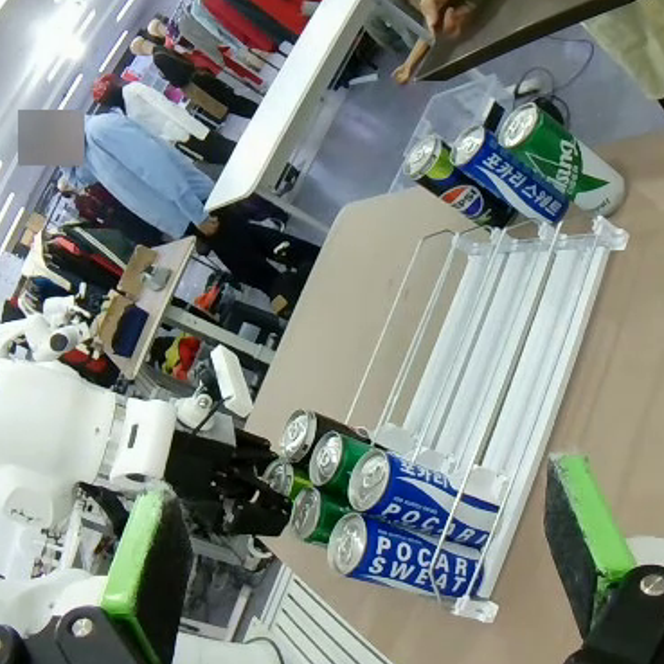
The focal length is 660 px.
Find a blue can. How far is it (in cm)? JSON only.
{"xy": [393, 490], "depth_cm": 49.5}
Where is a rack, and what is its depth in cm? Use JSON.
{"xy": [468, 414], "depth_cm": 66.5}
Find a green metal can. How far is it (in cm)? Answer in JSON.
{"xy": [315, 513], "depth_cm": 55.5}
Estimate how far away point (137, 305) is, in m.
2.56
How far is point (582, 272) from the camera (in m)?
0.62
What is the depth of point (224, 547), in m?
2.73
